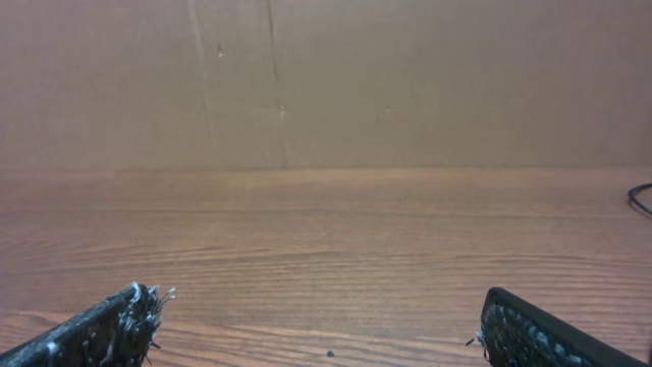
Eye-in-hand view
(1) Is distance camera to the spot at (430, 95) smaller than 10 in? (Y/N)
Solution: N
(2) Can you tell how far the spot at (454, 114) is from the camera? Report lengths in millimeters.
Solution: 575 mm
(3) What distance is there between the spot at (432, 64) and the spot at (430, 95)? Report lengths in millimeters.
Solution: 50 mm
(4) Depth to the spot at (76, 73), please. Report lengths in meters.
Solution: 0.635 m
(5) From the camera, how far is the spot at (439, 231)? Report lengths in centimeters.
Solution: 43.3 cm
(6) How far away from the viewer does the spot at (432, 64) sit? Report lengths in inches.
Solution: 21.5 in
